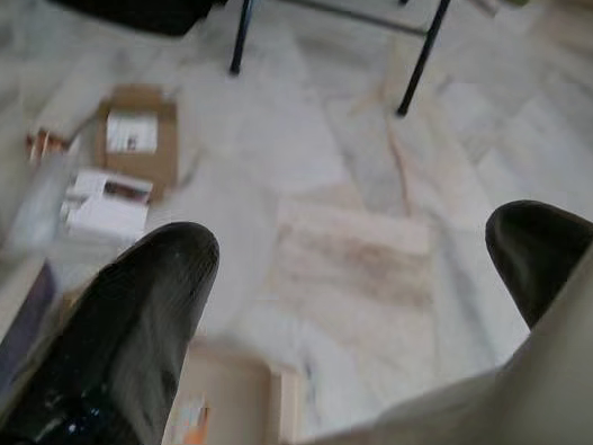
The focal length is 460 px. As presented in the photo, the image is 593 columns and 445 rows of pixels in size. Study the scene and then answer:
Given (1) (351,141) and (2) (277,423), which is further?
(1) (351,141)

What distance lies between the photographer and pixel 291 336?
0.797m

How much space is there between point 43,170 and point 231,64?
1.487 ft

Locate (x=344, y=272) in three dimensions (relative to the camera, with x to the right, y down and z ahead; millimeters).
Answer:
(91, 94, 862)

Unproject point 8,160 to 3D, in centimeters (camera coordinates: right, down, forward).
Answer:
(-53.3, -11.4, 81.1)

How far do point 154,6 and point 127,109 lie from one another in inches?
9.48

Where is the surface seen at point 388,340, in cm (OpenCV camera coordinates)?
(16.7, 21.5, 83.4)

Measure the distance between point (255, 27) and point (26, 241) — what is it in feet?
2.243

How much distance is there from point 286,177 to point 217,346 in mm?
350

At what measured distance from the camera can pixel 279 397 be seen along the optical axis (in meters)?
0.679

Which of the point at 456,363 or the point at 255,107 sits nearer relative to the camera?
the point at 456,363

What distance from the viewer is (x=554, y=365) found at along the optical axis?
72 millimetres

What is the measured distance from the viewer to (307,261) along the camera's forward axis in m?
0.854

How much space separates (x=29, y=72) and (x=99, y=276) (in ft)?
3.288

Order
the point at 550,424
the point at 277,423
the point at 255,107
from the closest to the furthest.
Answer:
the point at 550,424 → the point at 277,423 → the point at 255,107

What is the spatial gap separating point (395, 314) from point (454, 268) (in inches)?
6.39

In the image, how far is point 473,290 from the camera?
90.6cm

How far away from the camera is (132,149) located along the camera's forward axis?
2.694 ft

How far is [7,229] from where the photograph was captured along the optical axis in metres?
0.756

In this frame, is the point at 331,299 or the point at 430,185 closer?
the point at 331,299

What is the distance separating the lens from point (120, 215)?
0.768 m

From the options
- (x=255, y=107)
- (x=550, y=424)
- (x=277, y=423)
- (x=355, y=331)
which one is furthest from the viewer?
(x=255, y=107)

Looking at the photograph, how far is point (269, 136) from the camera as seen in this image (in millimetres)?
937
